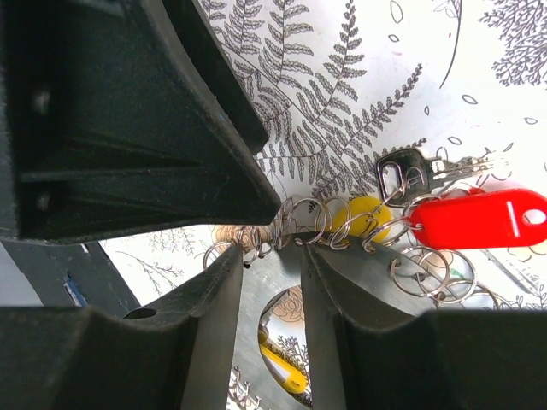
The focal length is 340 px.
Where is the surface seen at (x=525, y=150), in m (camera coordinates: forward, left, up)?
(0.121, -0.092, 0.021)

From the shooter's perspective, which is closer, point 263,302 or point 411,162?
point 411,162

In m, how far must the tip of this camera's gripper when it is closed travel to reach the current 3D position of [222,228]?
0.053

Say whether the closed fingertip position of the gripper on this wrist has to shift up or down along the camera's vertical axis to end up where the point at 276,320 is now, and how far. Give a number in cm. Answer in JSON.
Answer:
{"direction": "down", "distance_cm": 4.6}

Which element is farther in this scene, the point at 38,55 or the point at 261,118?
the point at 261,118

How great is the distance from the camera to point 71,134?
82mm

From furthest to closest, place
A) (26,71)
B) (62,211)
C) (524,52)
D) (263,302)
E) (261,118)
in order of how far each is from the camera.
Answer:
(263,302) → (261,118) → (524,52) → (62,211) → (26,71)

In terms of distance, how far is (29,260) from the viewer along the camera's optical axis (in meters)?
0.308

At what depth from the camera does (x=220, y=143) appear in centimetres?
9.3

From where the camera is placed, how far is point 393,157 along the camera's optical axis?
142mm

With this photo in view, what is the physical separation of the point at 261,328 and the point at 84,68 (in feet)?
0.550

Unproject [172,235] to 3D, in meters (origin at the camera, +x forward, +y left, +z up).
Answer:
(0.213, 0.065, -0.017)

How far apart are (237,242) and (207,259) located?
2.6 cm

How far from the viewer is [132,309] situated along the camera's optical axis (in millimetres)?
256

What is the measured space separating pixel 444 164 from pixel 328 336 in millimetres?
94

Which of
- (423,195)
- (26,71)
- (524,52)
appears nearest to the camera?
(26,71)

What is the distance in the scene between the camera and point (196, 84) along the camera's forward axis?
3.08 inches

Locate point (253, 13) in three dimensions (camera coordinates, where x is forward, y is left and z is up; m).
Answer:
(0.152, 0.009, 0.090)

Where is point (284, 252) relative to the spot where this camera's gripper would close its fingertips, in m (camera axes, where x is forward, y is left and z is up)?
(0.022, -0.007, -0.003)

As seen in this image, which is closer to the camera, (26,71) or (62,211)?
(26,71)

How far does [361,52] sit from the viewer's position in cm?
13.7

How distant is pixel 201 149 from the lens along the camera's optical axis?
0.306 ft

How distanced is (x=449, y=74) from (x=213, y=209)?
0.101 m

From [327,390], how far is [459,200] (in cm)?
9.0

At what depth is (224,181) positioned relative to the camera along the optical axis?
105 millimetres

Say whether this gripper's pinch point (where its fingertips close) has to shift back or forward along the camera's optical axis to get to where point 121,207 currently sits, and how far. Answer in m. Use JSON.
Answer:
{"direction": "back", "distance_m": 0.048}

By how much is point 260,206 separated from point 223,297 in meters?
0.036
